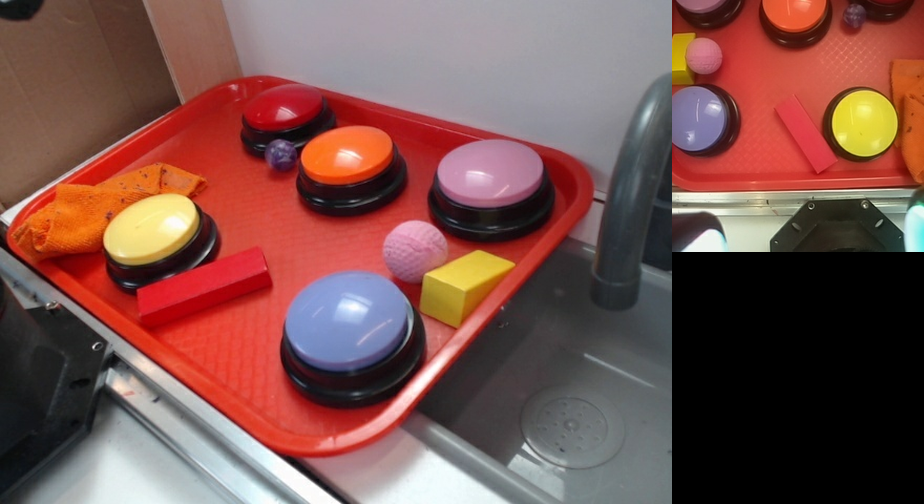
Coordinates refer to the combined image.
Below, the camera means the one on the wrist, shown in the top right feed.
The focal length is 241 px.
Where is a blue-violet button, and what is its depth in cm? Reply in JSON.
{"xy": [696, 116], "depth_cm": 25.4}
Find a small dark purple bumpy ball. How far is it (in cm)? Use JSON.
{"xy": [855, 14], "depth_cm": 27.3}
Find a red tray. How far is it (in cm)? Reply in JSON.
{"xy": [743, 178], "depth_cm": 28.4}
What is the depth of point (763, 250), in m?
0.28
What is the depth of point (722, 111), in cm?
25.9
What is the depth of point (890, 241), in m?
0.27
